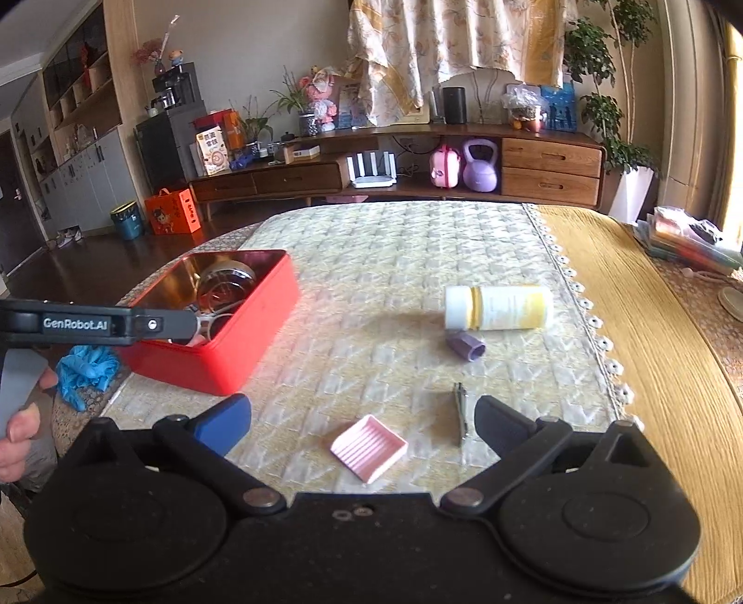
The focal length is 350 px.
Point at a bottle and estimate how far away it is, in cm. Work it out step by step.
Pixel: (486, 307)
Edges: (498, 286), (499, 329)
Size in the image = sqrt((499 - 498)^2 + (329 - 286)^2) = 43 px
True size ≈ 4.2 cm
Depth = focal length * true size / size in the image = 350 * 4.2 / 43 = 34.2 cm
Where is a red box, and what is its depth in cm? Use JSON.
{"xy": [171, 213], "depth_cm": 210.8}
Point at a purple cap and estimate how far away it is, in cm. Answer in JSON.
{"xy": [468, 347], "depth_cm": 30.6}
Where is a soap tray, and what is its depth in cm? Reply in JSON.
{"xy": [367, 447], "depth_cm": 25.3}
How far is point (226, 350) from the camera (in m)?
0.30
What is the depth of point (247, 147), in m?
2.05
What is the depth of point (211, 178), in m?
2.01
